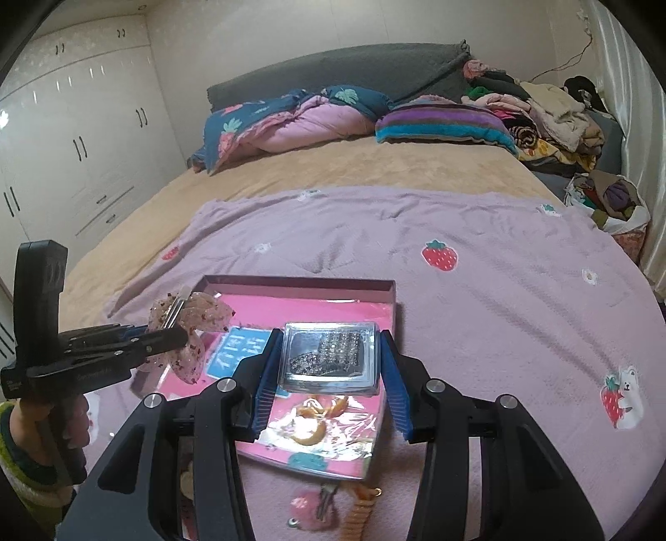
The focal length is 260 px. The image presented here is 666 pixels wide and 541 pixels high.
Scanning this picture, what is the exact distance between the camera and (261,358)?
93 millimetres

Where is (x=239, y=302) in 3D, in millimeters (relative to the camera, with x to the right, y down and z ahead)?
(-142, 45, 379)

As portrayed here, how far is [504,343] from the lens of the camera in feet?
0.766

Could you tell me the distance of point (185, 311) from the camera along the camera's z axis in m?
0.195

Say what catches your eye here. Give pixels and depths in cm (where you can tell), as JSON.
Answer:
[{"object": "orange coil tie", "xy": [360, 516]}, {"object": "box", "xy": [300, 284], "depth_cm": 34.9}]

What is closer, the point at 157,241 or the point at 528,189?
the point at 528,189

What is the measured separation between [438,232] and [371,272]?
15.5cm

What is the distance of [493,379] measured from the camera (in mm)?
209

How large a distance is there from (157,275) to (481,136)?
3.957 feet

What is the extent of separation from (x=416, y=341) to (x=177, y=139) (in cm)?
308.4

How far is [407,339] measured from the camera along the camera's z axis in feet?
0.902

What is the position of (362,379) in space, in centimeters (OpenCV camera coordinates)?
(1.3, 4.4, 9.8)

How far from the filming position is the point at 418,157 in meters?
0.773

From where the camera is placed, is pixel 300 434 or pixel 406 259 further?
pixel 406 259

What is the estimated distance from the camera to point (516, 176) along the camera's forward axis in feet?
1.888

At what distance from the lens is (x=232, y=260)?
45.9 centimetres

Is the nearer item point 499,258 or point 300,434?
point 300,434

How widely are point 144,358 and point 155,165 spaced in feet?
9.064
